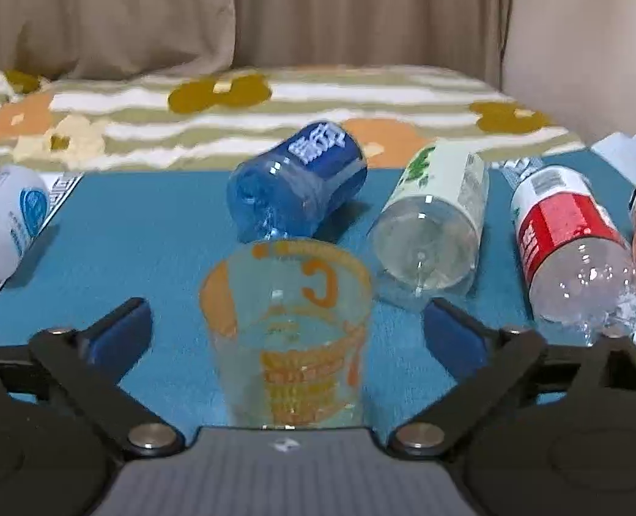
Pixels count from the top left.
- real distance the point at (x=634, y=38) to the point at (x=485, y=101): 0.418 m.
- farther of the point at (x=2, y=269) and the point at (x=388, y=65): The point at (x=388, y=65).
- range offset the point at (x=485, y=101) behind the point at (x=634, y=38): 0.311 m.
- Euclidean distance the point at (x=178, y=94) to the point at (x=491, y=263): 0.953 m.
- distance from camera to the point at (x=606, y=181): 0.370 m.
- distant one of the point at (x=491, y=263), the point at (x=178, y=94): The point at (x=178, y=94).
